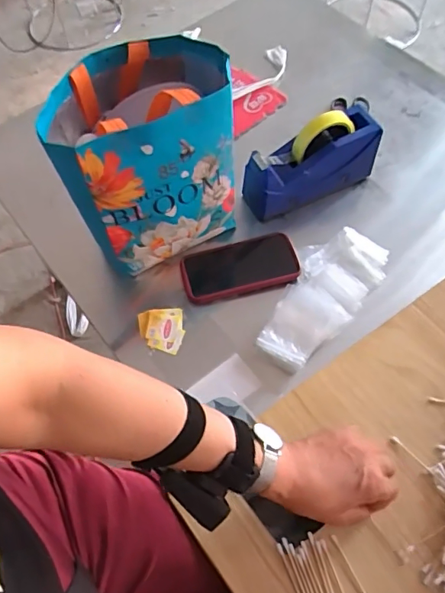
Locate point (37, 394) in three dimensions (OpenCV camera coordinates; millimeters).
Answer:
(-128, 68, 324)

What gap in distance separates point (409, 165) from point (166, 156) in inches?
18.28

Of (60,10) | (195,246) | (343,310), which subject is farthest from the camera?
(60,10)

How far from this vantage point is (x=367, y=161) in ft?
2.681

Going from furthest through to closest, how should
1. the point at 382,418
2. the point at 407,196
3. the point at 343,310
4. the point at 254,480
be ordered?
the point at 407,196 > the point at 343,310 > the point at 382,418 > the point at 254,480

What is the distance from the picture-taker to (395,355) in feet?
2.010

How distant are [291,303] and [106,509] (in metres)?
0.370

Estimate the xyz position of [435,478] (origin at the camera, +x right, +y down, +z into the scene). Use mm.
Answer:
(229, 198, 530)

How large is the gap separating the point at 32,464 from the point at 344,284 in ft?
1.579

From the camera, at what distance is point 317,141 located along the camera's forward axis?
2.484 ft

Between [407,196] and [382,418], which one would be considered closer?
[382,418]

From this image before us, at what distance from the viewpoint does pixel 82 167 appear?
566 millimetres

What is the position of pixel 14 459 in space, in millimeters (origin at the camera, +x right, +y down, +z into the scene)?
(-224, 176, 500)

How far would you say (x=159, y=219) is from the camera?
2.207ft

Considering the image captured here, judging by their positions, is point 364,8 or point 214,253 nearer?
point 214,253

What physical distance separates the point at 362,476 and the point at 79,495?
0.285m

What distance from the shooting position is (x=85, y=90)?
65.5cm

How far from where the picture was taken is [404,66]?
1010 mm

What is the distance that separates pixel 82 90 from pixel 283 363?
0.451 metres

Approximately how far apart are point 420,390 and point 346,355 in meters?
0.093

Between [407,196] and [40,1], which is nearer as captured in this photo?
[407,196]

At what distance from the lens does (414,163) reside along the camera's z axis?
856mm

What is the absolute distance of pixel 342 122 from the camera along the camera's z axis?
29.15 inches
